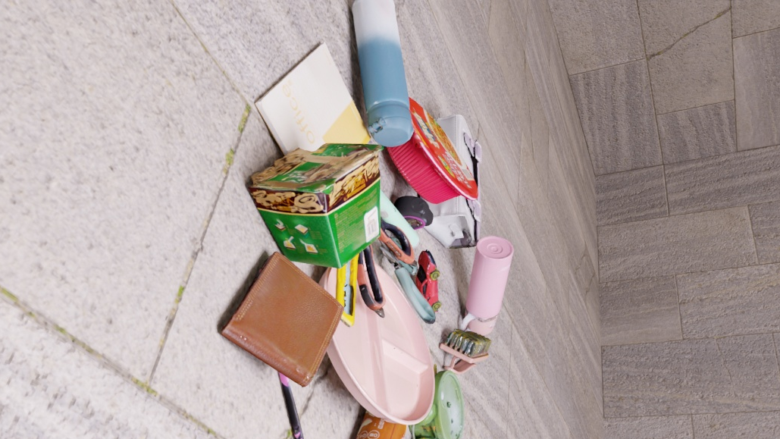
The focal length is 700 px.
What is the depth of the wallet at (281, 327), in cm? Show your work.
Edge pixels: (243, 297), (326, 351)
Physical size parallel to the image plane ≈ 10.0 cm
Size in the image = √((326 - 243)² + (351 - 297)²) = 99 px
Distance = focal length × physical size / size in the image = 700 × 10.0 / 99 = 70.7 cm
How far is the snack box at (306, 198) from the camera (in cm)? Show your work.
Edge pixels: (249, 191), (380, 191)
Physical size parallel to the image plane ≈ 14.2 cm
Size in the image = 380 - 249 = 131 px
Distance = focal length × physical size / size in the image = 700 × 14.2 / 131 = 75.9 cm
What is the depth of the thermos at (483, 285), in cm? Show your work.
Edge pixels: (498, 236), (476, 333)
Physical size parallel to the image plane ≈ 17.9 cm
Size in the image = √((498 - 476)² + (333 - 236)²) = 99 px
Distance = focal length × physical size / size in the image = 700 × 17.9 / 99 = 126.6 cm
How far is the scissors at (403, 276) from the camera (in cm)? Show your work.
Edge pixels: (379, 239), (424, 322)
Physical size parallel to the image plane ≈ 13.5 cm
Size in the image = √((424 - 379)² + (322 - 239)²) = 94 px
Distance = focal length × physical size / size in the image = 700 × 13.5 / 94 = 100.5 cm
